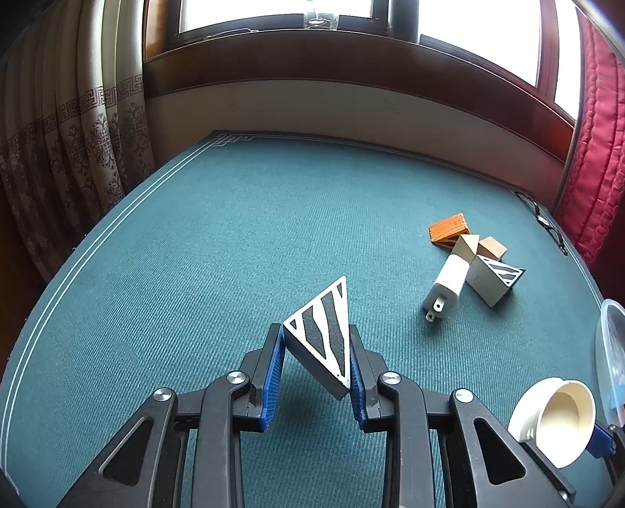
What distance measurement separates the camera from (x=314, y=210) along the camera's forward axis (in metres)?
0.252

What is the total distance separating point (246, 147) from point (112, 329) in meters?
0.353

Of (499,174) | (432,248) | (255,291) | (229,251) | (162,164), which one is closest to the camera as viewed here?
(255,291)

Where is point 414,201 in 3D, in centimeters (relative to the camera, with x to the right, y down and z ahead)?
(12.9, -6.7, 28.8)

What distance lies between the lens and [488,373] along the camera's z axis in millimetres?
127

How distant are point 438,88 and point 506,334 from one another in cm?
43.8

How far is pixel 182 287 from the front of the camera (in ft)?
0.554

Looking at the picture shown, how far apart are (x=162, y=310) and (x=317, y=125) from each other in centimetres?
43.2

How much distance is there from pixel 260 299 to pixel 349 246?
92 millimetres

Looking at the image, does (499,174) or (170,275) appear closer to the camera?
(170,275)

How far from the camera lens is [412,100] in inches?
14.90

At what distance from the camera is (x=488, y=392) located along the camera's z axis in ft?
0.380

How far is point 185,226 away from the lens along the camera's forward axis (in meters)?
0.224

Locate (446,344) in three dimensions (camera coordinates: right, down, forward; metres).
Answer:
(0.094, 0.062, 0.146)

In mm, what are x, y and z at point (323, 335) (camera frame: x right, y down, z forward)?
(5, 34, 98)

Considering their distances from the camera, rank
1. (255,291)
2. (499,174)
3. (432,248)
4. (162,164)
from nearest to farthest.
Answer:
(255,291) → (432,248) → (499,174) → (162,164)

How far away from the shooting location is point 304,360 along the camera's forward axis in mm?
98

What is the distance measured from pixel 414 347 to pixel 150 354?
6.87 inches

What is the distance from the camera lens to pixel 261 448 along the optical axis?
0.095 metres

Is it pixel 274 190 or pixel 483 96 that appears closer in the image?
pixel 274 190

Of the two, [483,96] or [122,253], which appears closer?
[122,253]

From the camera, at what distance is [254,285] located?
176 millimetres

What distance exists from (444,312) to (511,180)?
20.03 inches
